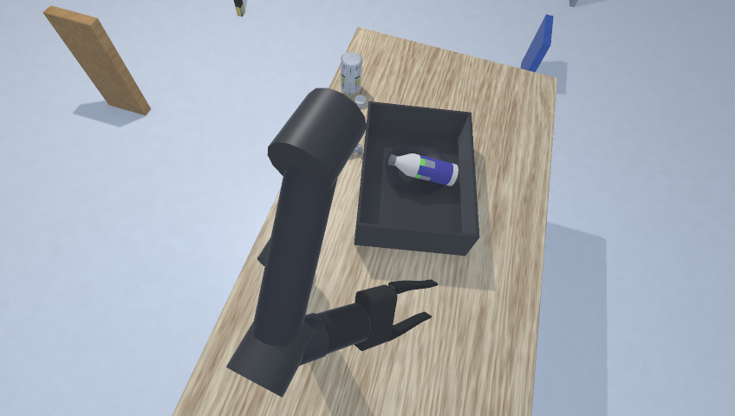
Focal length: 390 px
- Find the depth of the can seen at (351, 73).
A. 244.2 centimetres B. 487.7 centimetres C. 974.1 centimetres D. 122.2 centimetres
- D
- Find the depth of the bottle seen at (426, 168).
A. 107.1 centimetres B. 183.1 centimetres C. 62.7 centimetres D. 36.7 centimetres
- A
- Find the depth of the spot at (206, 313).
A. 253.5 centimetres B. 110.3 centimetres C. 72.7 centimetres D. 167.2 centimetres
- D
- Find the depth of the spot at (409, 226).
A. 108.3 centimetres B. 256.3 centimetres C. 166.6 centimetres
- A
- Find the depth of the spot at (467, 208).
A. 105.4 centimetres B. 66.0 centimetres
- A
